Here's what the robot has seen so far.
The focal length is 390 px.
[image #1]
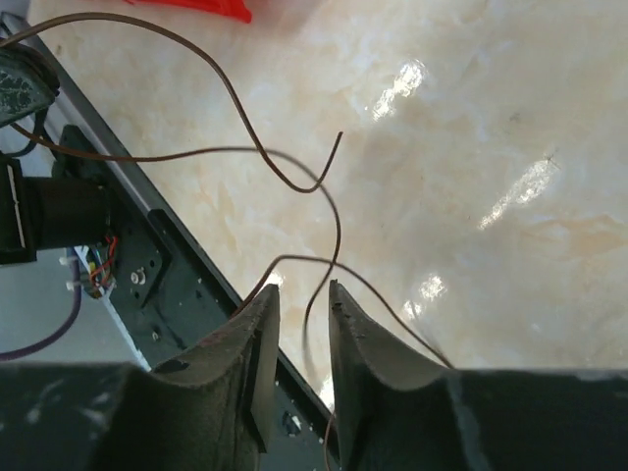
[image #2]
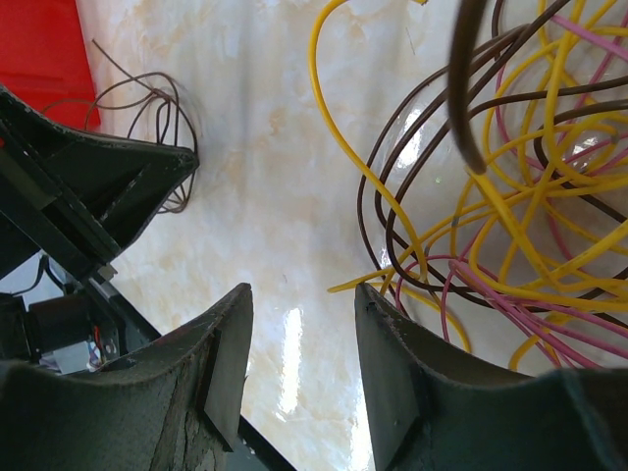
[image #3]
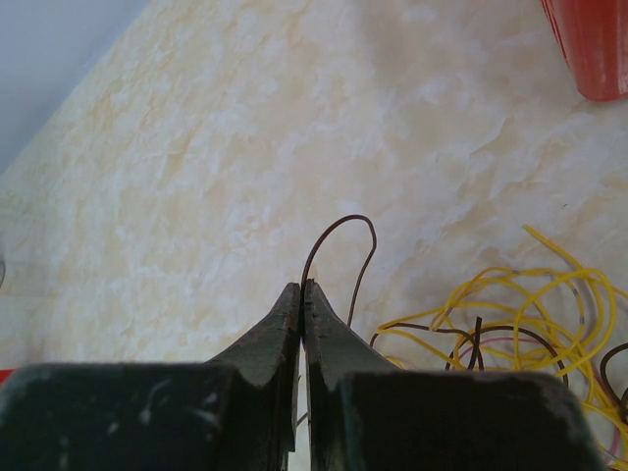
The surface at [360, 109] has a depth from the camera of 10.3 in.
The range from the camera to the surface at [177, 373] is 1.3 in.
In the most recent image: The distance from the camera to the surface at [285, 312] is 4.3 in.
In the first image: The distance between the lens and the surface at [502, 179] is 6.9 in.
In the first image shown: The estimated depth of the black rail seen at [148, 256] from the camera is 12.8 in.
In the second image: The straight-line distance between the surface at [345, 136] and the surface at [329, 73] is 1.1 in.
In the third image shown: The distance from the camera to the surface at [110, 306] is 15.5 in.
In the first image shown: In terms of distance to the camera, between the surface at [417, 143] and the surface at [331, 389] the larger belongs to the surface at [331, 389].
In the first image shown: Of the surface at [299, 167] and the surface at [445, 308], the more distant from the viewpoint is the surface at [299, 167].
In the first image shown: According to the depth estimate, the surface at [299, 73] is 9.1 in from the camera.
